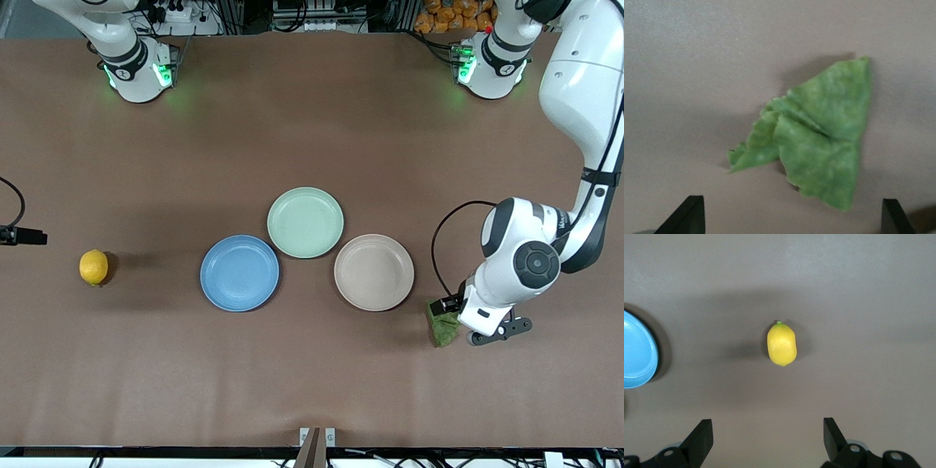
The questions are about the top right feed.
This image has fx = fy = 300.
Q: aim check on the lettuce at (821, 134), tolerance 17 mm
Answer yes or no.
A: No.
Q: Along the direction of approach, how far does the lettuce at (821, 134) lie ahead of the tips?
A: ~6.2 cm.
